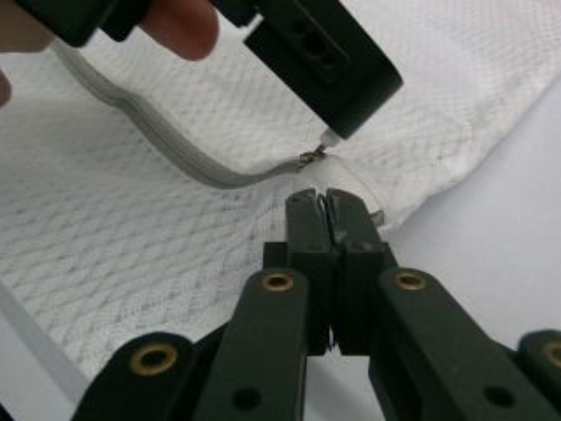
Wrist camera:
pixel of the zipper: column 165, row 144
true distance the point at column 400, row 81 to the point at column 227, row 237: 3 inches
